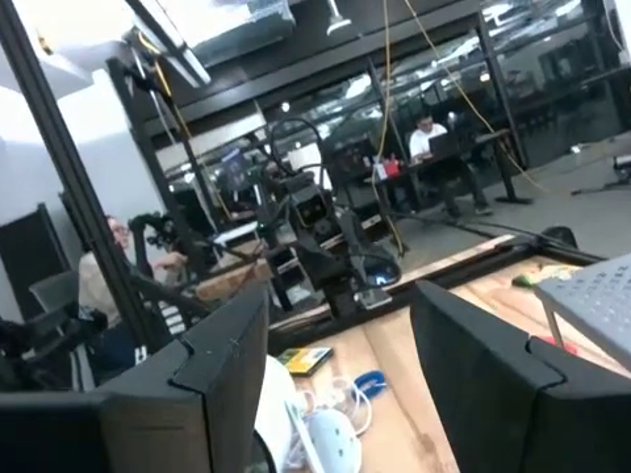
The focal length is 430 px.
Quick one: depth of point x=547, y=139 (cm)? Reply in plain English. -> It's roughly 472 cm from the lens.
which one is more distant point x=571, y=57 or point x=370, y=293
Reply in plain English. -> point x=571, y=57
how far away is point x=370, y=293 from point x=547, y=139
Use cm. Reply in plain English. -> That's roughly 473 cm.
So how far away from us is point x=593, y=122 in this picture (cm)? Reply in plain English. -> 466 cm, roughly.
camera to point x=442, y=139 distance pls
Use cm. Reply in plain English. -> The camera is 472 cm from point x=442, y=139.
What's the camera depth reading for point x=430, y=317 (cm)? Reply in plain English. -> Estimated at 9 cm.
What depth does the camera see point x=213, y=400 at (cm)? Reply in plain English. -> The depth is 6 cm.
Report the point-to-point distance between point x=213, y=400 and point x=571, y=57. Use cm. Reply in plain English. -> They're about 560 cm apart.
